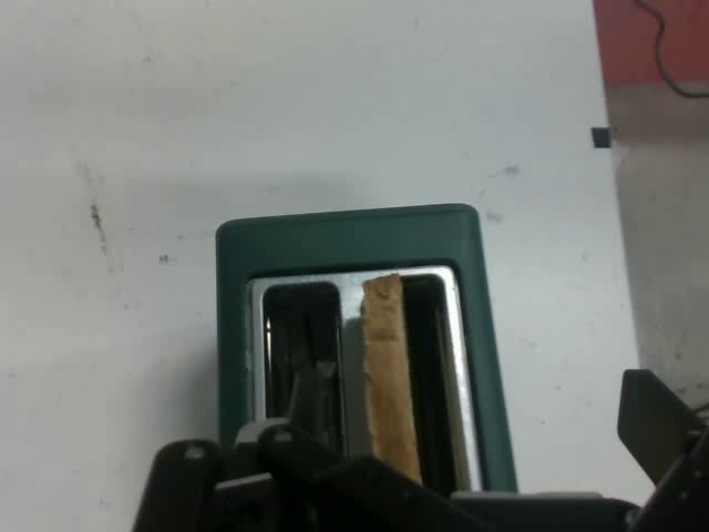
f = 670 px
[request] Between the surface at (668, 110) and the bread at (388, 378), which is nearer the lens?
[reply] It looks like the bread at (388, 378) is nearer.
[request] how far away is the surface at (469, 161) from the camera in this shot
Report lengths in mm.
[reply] About 523 millimetres from the camera.
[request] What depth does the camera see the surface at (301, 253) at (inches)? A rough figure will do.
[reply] Estimated at 12 inches.
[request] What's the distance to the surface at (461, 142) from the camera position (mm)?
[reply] Around 529 millimetres.
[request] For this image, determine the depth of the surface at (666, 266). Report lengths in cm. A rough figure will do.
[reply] Maybe 109 centimetres.
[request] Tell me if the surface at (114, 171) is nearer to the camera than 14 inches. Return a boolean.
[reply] False
